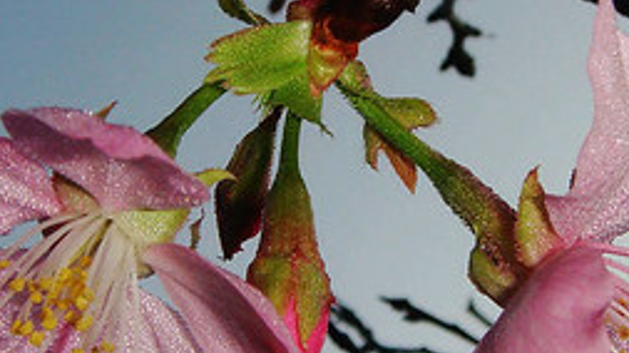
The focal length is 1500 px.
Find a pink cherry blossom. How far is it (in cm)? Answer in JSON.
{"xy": [578, 302], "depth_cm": 7.8}
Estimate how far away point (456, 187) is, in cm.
8.6
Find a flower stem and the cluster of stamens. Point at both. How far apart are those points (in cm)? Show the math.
Flower stem: pixel (438, 172), depth ~ 8.7 cm
Cluster of stamens: pixel (63, 294), depth ~ 9.5 cm
Difference in the image plane ~ 2.4 cm
Depth difference = 9.5 - 8.7 = 0.8 cm
Distance = sqrt(difference in the image plane**2 + depth difference**2) = sqrt(2.4**2 + 0.8**2) = 2.5 cm
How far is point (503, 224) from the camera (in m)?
0.085
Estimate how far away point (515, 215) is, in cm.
8.5
